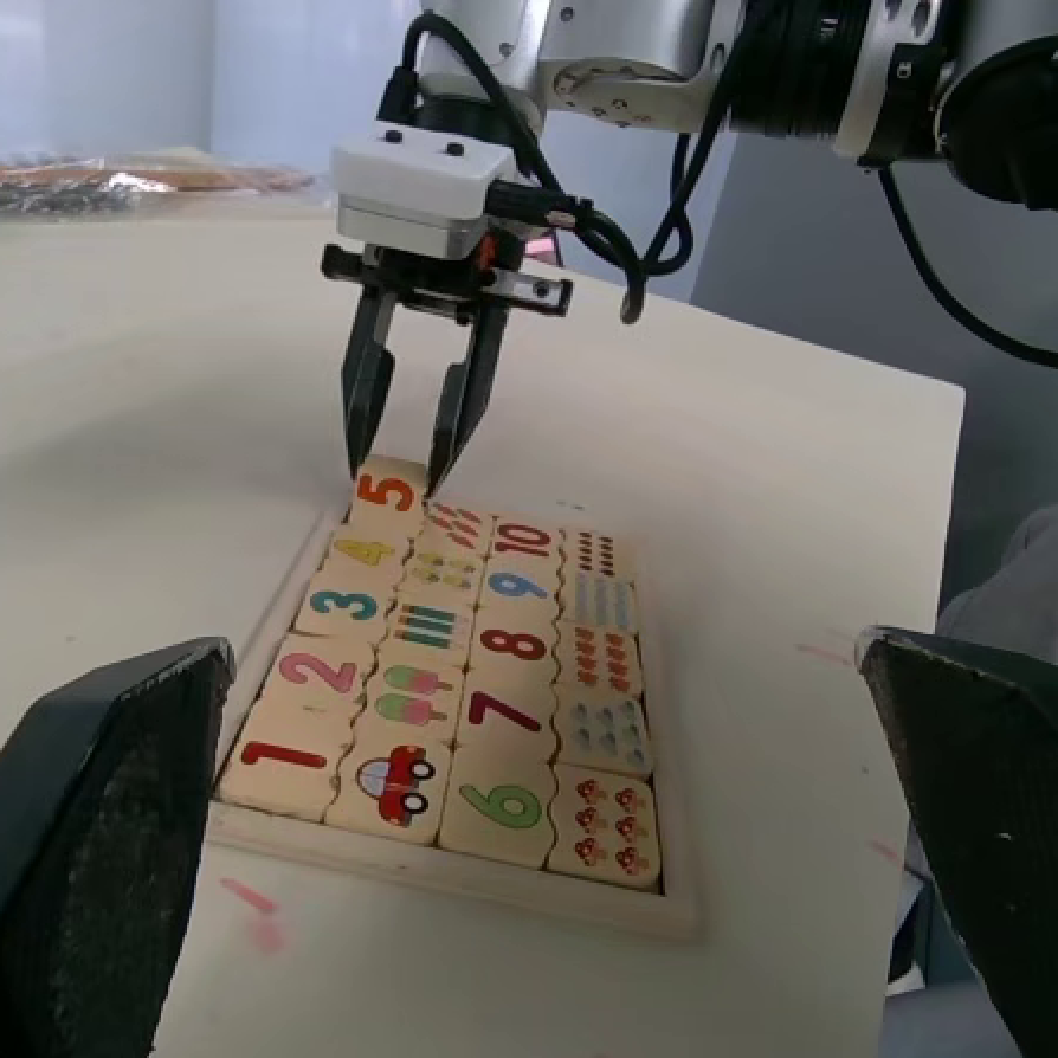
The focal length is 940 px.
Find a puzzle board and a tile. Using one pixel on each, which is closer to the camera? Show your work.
Puzzle board: pixel (443, 708), depth ≈ 26.6 cm
Tile: pixel (495, 817), depth ≈ 23.3 cm
Compare the depths: 23.3 < 26.6
Closer to the camera: tile
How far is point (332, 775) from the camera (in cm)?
23.5
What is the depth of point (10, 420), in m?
0.371
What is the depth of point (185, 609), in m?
0.286
